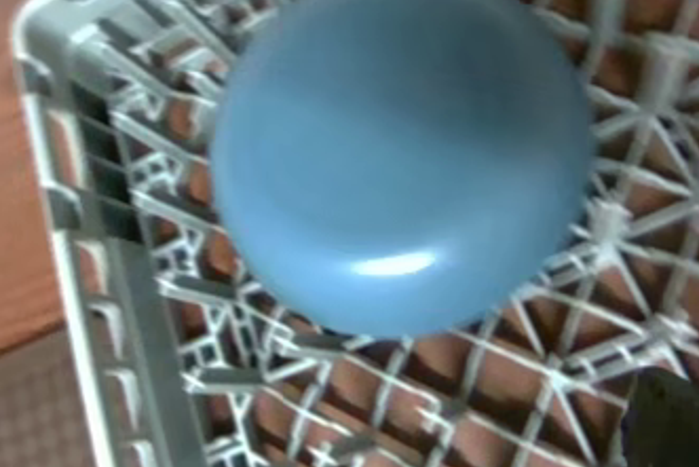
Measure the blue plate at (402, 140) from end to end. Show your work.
Actual span ≈ 17.8 cm
Endpoints: (258, 276), (540, 24)
Span in the image = √((540 − 258)² + (276 − 24)²) = 378 px
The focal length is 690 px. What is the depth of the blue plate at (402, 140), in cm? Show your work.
Depth = focal length × actual span / span in the image = 690 × 17.8 / 378 = 32.5 cm
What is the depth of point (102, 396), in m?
0.352
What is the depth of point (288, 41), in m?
0.349
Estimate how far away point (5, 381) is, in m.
0.492
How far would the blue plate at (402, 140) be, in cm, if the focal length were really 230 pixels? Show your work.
Depth = focal length × actual span / span in the image = 230 × 17.8 / 378 = 10.8 cm
